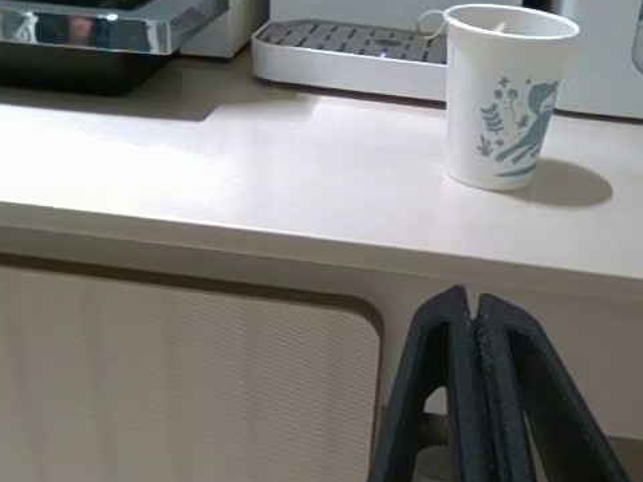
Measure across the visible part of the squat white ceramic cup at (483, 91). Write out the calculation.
Physical size ≈ 10.6 cm
Edges: (461, 181), (505, 6)
Size in pixels = √((505 − 461)² + (181 − 6)²) = 180 px
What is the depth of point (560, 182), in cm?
53.4
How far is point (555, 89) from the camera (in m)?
0.485
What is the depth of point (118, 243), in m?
0.457
